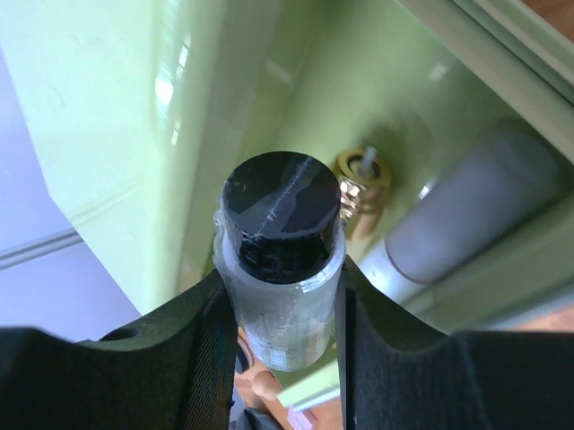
1. Okay, the spot at pixel (x=180, y=356) versus the spot at pixel (x=152, y=95): which one's closer to the camera?
The spot at pixel (x=180, y=356).
2. Need the farther of the spot at pixel (x=221, y=99) and the spot at pixel (x=25, y=312) from the camera.
The spot at pixel (x=25, y=312).
3. Depth estimate for the spot at pixel (x=264, y=237), please. A rough figure will do. Spell it out.
Nine centimetres.
4. Estimate the camera's range to the spot at pixel (x=193, y=374). A rough figure will do. Spell it out.
Eight centimetres.
5. Camera distance of the spot at pixel (x=536, y=64)? A rough figure will do. Spell it out.
Nine centimetres.
6. How far are the spot at pixel (x=193, y=374) and the spot at pixel (x=180, y=356) from each other? A rough figure will do. Spell it out.
One centimetre.
